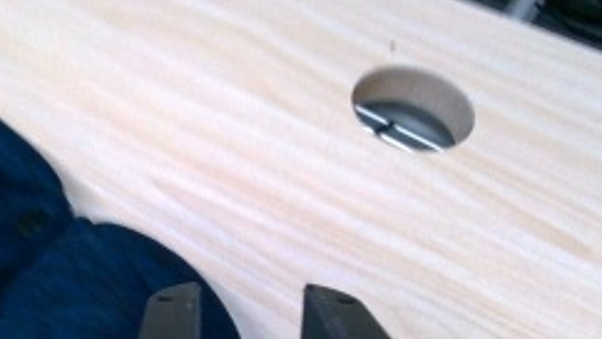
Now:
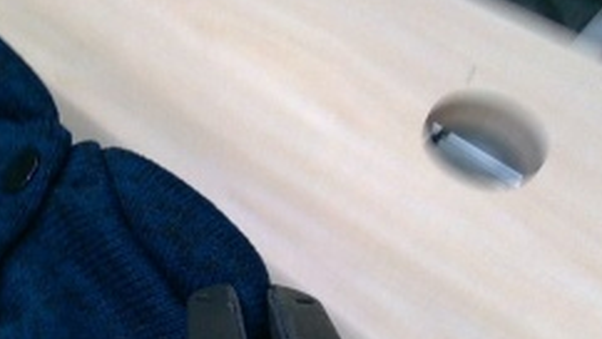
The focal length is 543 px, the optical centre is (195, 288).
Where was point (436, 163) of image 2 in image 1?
[366, 136]
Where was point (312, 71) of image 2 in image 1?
[231, 55]
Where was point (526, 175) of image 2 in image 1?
[455, 143]
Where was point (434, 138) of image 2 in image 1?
[360, 113]
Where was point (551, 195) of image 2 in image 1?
[482, 159]
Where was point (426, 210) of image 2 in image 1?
[360, 183]
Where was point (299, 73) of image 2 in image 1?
[219, 58]
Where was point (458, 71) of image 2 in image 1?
[379, 47]
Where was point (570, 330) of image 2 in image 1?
[518, 290]
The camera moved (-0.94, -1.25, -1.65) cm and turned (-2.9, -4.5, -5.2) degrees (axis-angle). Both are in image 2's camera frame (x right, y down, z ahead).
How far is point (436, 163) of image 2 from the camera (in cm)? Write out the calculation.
Match in image 1: (366, 136)
Lens distortion: small
Without the rotation = (366, 136) rotated by (2.9, 4.5, 5.2) degrees = (432, 120)
Shift in y = 120 - 163 = -43 px
Pixels from centre = 120 - 288 = -168 px
Depth = (focal length * move down - pixels from centre * move ahead) / shift = (543 * (-1.25) - (-168) * (-1.65)) / (-43) = (-678.75 - 277.2) / (-43) = -955.95 / (-43) = 22.2 cm
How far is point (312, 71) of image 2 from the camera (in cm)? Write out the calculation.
Match in image 1: (231, 55)
Lens distortion: small
Without the rotation = (231, 55) rotated by (2.9, 4.5, 5.2) degrees = (299, 26)
Shift in y = 26 - 71 = -45 px
Pixels from centre = 26 - 288 = -262 px
Depth = (focal length * move down - pixels from centre * move ahead) / shift = (543 * (-1.25) - (-262) * (-1.65)) / (-45) = (-678.75 - 432.3) / (-45) = -1111.05 / (-45) = 24.7 cm
